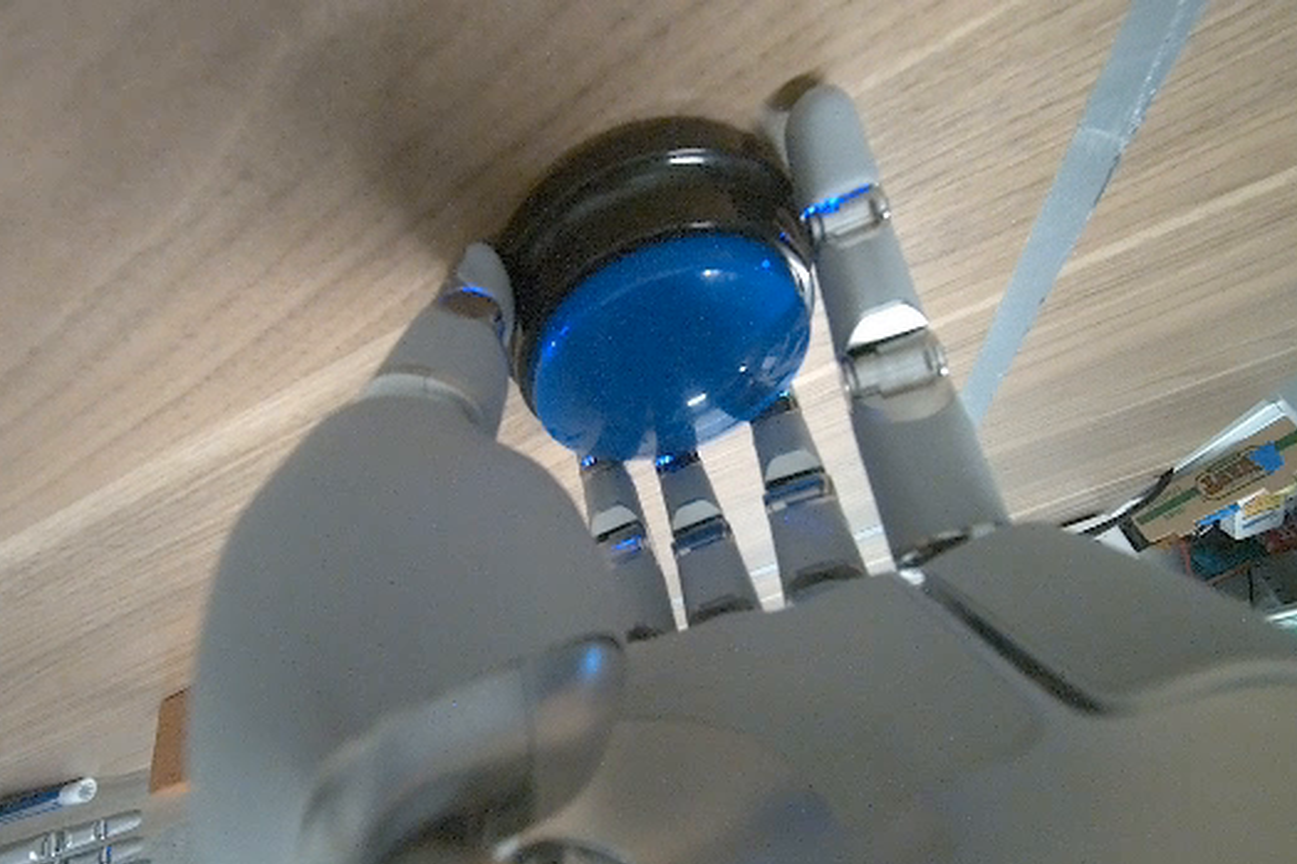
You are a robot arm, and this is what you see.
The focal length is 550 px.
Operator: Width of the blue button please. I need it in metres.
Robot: 0.063
